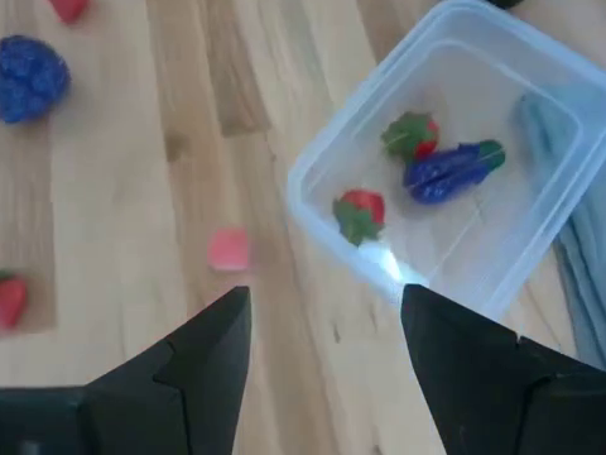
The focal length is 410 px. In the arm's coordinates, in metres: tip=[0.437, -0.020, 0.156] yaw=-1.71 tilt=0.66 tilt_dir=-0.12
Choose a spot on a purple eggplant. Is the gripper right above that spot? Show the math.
Purple eggplant: at (437, 177)
Spot straight below the gripper: (310, 335)
Error right in the picture ~ 0.083 m
Error up in the picture ~ 0.099 m
Picture right, in the arm's axes = (cos(yaw), sin(yaw)) = (cos(-1.71), sin(-1.71)) = (-0.139, -0.990)
Picture up, in the arm's axes = (-sin(yaw), cos(yaw)) = (0.990, -0.139)
Move = error right * picture right + error up * picture up = 0.083 * (-0.139, -0.990) + 0.099 * (0.990, -0.139) = (0.086, -0.096) m
Target = tip + move = (0.437, -0.020) + (0.086, -0.096) = (0.523, -0.116) m
Length of the move = sqrt(0.086**2 + (-0.096)**2) = 0.129 m
Lined up (within 0.02 m)? 0.129 >= 0.02, so no
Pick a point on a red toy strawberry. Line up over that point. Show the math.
Red toy strawberry: at (359, 209)
Spot straight below the gripper: (310, 335)
Error right in the picture ~ 0.032 m
Error up in the picture ~ 0.080 m
Picture right, in the arm's axes = (cos(yaw), sin(yaw)) = (cos(-1.71), sin(-1.71)) = (-0.139, -0.990)
Picture up, in the arm's axes = (-sin(yaw), cos(yaw)) = (0.990, -0.139)
Move = error right * picture right + error up * picture up = 0.032 * (-0.139, -0.990) + 0.080 * (0.990, -0.139) = (0.075, -0.043) m
Target = tip + move = (0.437, -0.020) + (0.075, -0.043) = (0.512, -0.063) m
Length of the move = sqrt(0.075**2 + (-0.043)**2) = 0.086 m
Lined up already (within 0.02 m)? 0.086 >= 0.02, so no
